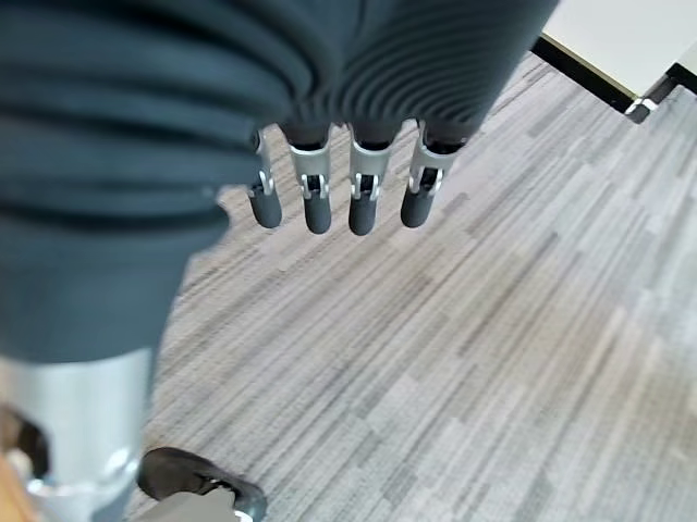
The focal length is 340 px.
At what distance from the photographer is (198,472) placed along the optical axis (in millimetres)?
506

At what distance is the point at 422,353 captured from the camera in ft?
2.121

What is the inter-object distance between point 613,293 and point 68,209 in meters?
0.997

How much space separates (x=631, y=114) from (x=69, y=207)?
4.951 ft

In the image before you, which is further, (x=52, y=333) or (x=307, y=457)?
(x=307, y=457)

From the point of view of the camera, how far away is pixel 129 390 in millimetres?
83

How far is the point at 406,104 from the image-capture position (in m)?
0.093

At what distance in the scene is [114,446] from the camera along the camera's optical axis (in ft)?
0.277

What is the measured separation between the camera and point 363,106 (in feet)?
0.297

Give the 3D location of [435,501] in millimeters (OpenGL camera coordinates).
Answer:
(169, -368, -565)

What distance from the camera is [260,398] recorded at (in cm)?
57.5

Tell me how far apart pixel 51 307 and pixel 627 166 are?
1.308m

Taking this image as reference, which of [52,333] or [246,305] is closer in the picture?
[52,333]

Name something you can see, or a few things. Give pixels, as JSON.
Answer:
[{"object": "striped grey floor", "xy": [490, 326]}]

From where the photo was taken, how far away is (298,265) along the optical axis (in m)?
0.670

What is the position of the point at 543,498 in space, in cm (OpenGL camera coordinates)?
(36.6, -38.3, -59.4)

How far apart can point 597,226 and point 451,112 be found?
98.3 cm

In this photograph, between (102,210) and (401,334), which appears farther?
(401,334)
